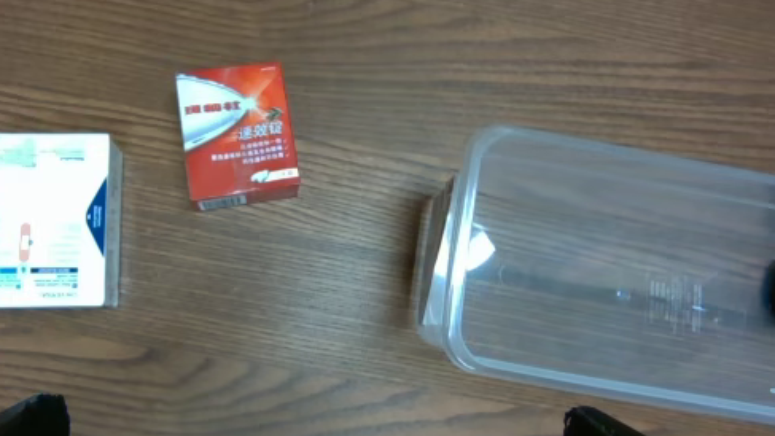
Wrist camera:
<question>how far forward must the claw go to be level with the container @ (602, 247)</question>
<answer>The forward offset of the container @ (602, 247) from the gripper's fingertips along the gripper's axis is 265 mm.</answer>
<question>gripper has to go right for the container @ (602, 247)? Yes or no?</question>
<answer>yes</answer>
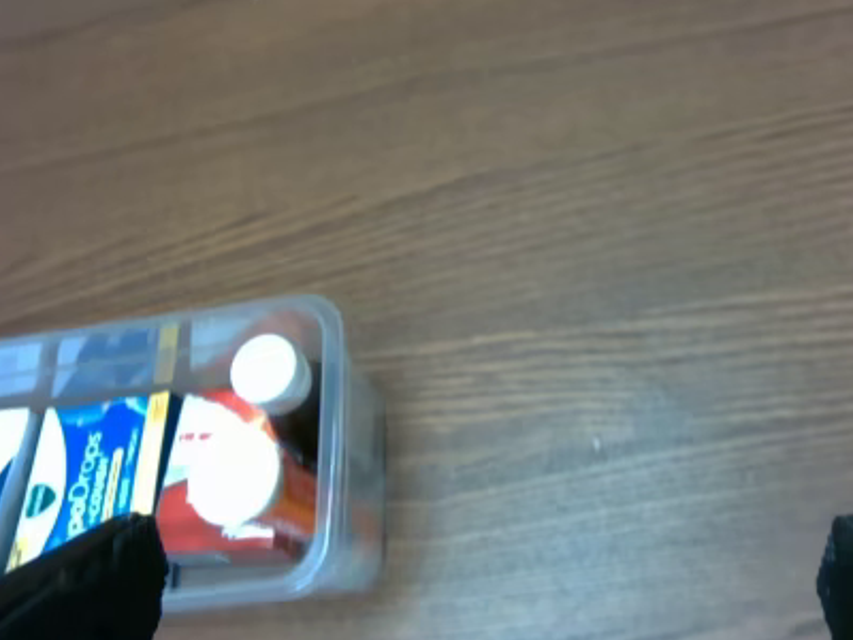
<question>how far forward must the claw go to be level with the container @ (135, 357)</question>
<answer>The forward offset of the container @ (135, 357) from the gripper's fingertips along the gripper's axis is 247 mm.</answer>
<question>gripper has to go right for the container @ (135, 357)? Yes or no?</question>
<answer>no</answer>
